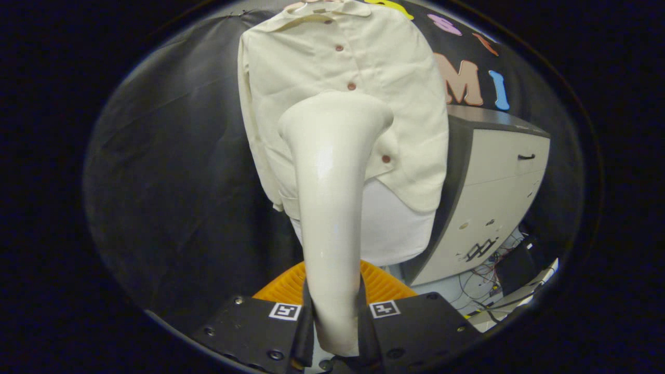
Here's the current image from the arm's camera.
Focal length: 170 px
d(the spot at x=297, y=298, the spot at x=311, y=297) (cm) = 0.9
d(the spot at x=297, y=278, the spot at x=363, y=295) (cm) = 4.8
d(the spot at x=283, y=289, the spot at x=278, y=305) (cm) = 2.4
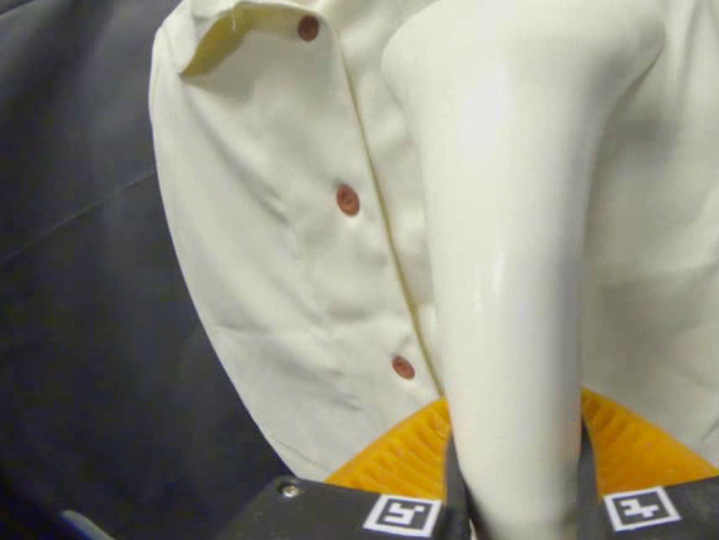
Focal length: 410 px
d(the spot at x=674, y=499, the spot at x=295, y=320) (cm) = 22.0
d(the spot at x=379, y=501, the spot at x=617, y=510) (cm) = 4.8
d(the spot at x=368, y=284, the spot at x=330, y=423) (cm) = 14.2
